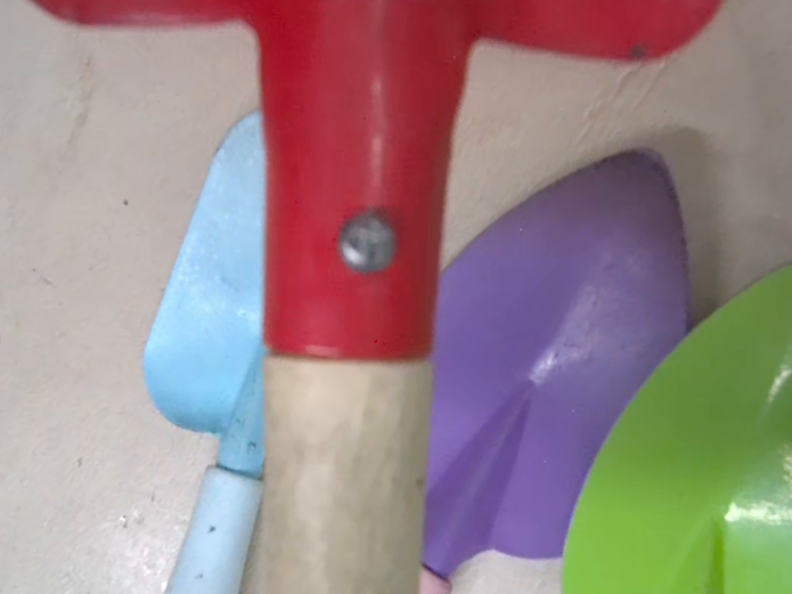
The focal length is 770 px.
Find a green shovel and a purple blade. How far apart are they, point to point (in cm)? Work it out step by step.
Green shovel: pixel (736, 493), depth ≈ 19.5 cm
Purple blade: pixel (562, 298), depth ≈ 20.2 cm
Offset in the image plane ≈ 6.3 cm
Depth offset = 20.2 - 19.5 = 0.7 cm
Straight-line distance = sqrt(offset in the image plane^2 + depth offset^2) = sqrt(6.3^2 + 0.7^2) = 6.3 cm
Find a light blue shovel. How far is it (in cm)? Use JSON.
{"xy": [204, 341], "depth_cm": 23.5}
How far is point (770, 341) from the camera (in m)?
0.185
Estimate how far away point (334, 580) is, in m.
0.076
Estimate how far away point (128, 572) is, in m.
0.253
